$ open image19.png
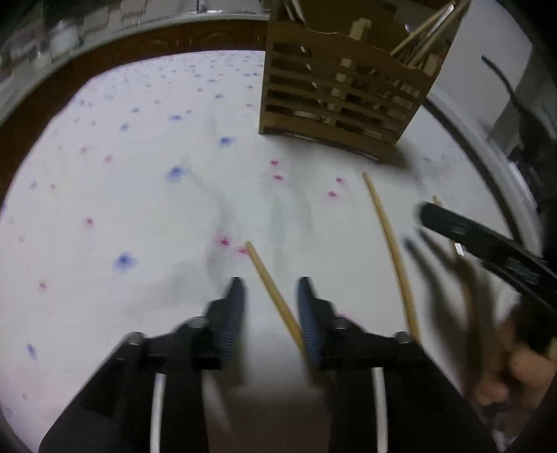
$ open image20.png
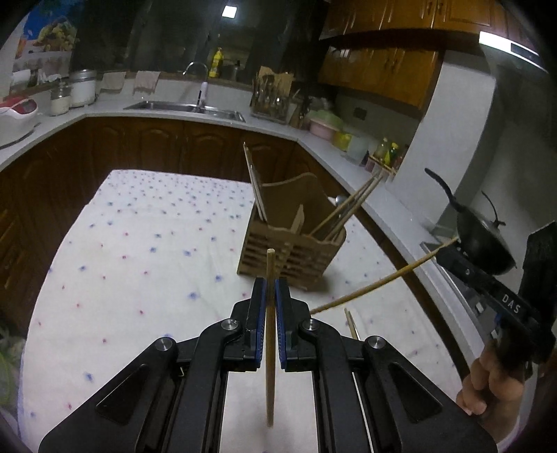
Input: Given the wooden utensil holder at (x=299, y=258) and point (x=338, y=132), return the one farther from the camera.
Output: Point (x=338, y=132).
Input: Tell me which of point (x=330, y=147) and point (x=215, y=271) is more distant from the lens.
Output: Point (x=330, y=147).
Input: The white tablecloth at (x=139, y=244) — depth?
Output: Roughly 33.7cm.
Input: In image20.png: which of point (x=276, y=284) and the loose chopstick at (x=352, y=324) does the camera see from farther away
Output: The loose chopstick at (x=352, y=324).
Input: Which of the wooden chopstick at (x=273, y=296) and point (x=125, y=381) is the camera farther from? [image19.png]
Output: The wooden chopstick at (x=273, y=296).
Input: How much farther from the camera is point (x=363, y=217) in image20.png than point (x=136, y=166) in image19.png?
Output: 55.2cm.
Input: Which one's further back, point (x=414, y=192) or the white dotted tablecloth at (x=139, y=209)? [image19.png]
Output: Point (x=414, y=192).
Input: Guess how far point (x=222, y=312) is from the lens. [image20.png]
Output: Roughly 29.5cm.
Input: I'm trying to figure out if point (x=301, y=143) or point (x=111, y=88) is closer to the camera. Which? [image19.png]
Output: Point (x=301, y=143).
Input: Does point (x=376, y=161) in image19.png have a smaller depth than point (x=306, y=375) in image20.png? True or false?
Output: True.
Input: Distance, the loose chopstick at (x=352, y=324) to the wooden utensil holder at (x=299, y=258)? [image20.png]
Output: Roughly 15.9cm.
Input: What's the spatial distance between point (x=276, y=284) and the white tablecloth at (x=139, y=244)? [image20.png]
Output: Roughly 31.9cm.
